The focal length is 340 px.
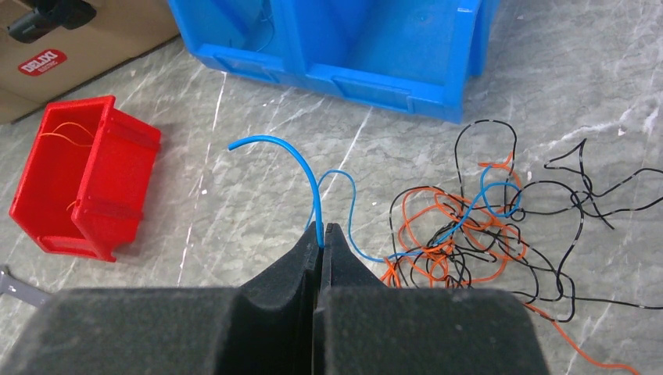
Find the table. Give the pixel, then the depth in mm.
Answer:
[234,195], 373 mm

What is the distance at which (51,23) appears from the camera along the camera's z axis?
34.1 cm

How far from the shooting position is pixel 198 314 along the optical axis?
1.24 inches

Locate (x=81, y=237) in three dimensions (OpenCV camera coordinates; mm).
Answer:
(-334, 67, 438)

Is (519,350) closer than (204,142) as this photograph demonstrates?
Yes

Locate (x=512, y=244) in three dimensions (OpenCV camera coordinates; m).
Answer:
(0.136, 0.045, 0.263)

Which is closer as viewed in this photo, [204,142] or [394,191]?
[394,191]

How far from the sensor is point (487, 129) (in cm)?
29.4

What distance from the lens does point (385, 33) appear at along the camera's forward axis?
14.02 inches

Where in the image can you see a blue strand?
(299, 158)

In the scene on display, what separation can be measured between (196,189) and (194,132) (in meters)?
0.08

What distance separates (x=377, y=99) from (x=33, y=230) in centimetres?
42.5

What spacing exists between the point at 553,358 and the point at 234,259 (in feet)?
0.94

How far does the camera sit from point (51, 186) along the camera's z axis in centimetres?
41.1

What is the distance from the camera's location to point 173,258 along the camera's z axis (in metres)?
0.38

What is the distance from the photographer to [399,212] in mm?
303

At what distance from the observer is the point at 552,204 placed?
261mm

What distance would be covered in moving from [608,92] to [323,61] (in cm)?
24.2

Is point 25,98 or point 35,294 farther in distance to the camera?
point 25,98
